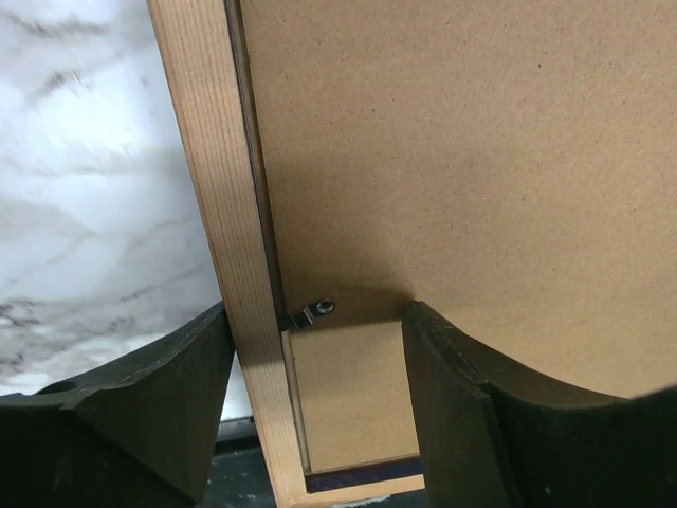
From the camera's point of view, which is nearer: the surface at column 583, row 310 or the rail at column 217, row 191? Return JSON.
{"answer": "rail at column 217, row 191"}
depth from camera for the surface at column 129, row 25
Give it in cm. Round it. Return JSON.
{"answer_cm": 10}
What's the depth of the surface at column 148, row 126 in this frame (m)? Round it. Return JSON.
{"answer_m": 0.11}
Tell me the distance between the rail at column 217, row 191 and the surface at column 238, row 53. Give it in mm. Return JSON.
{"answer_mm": 34}
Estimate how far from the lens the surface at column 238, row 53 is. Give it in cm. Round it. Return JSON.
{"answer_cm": 10}
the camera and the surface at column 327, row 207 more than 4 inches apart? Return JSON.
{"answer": true}
